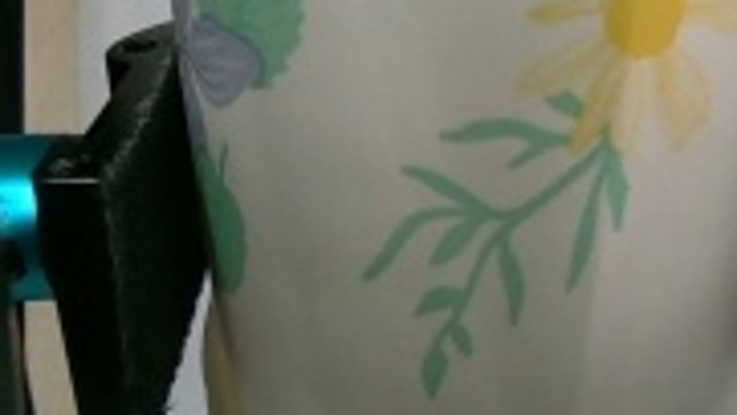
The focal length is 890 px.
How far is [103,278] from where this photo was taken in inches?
3.14

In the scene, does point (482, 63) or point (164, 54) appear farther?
point (164, 54)

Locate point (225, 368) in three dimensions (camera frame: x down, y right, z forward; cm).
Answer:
(1.8, -1.6, 10.0)

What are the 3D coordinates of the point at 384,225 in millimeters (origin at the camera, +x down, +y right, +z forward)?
(1, 1, 78)

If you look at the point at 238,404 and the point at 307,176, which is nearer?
the point at 307,176

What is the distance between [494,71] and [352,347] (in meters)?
0.030

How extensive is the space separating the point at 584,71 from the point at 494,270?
19mm

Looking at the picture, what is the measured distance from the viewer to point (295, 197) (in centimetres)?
8.0

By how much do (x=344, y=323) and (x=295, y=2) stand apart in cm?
3.0

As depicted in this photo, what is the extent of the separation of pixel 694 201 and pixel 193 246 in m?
0.051

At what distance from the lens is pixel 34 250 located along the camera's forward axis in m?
0.081

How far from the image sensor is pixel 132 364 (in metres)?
0.084

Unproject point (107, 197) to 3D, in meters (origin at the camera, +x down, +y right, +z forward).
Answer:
(-0.001, -0.022, 0.077)

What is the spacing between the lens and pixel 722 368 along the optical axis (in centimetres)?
9.0

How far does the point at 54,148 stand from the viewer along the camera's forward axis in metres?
0.083

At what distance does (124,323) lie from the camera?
8.2 centimetres

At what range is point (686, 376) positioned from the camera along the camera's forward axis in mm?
87

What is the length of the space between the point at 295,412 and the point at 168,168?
0.091 ft

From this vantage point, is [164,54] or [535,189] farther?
[164,54]

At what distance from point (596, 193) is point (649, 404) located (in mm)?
24

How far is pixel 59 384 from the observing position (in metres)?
0.179
